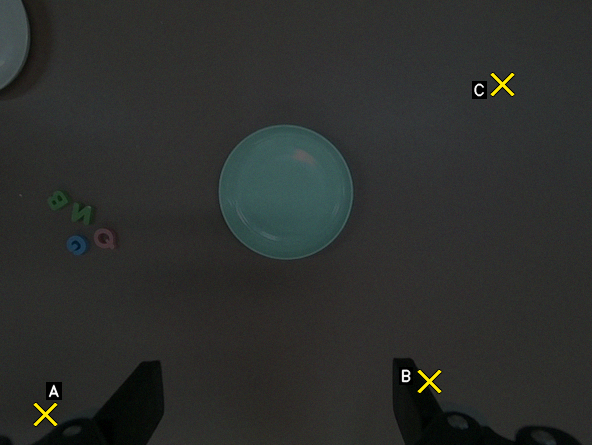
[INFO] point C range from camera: 55.2 centimetres
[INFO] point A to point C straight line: 92.7 centimetres
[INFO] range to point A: 69.6 centimetres
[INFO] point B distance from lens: 63.3 centimetres
